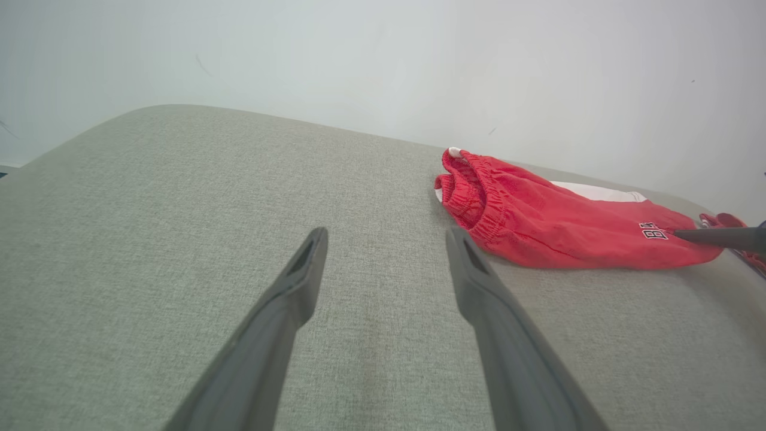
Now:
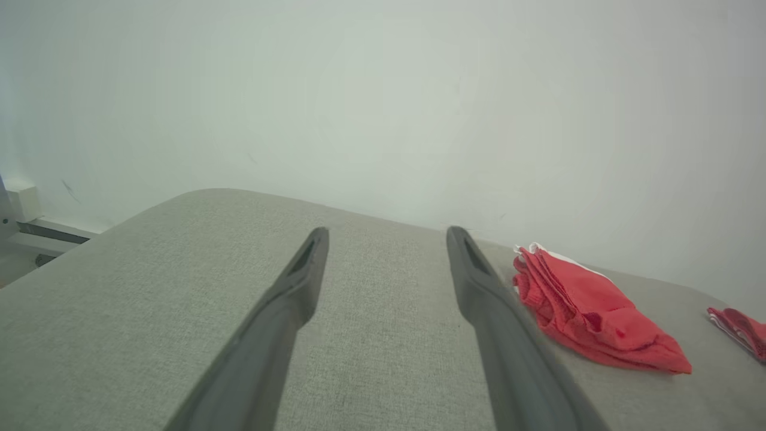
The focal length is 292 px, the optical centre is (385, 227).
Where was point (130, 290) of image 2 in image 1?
[63, 218]
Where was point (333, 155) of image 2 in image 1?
[299, 62]
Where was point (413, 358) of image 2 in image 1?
[403, 270]
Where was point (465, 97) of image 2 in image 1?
out of view
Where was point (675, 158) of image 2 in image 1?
[681, 56]
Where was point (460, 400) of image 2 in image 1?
[456, 310]
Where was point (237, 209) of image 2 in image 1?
[189, 125]
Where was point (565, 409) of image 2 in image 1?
on the gripper
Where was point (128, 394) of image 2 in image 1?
[69, 331]
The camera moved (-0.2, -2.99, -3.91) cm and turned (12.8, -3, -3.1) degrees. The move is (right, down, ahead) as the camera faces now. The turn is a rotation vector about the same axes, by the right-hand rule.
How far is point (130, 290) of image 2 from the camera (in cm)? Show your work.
In image 1: (63, 218)
Lens distortion: too large to triangulate
Depth by eye ≈ 26.1 cm
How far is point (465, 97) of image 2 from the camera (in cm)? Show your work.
In image 1: out of view, so can't triangulate
Depth by eye ≈ 57.8 cm
